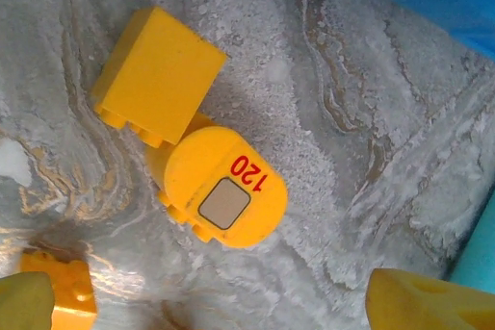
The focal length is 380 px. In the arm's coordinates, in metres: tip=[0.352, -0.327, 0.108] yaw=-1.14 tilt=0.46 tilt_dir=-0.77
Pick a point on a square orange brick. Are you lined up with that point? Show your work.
Square orange brick: pixel (159, 76)
Going straight down, the gripper lands at: (125, 176)
Gap right in the image: about 0.007 m
Gap up in the image: about 0.046 m
Image right, in the arm's axes = (cos(yaw), sin(yaw)) = (cos(-1.14), sin(-1.14)) = (0.418, -0.909)
Image up, in the arm's axes = (-sin(yaw), cos(yaw)) = (0.909, 0.418)
Move = gap right * image right + gap up * image up = 0.007 * (0.418, -0.909) + 0.046 * (0.909, 0.418) = (0.045, 0.013) m
Target = tip + move = (0.352, -0.327) + (0.045, 0.013) = (0.397, -0.314) m
Distance to move = sqrt(0.045^2 + 0.013^2) = 0.047 m
Lined up (within 0.02 m)? 0.047 >= 0.02, so no
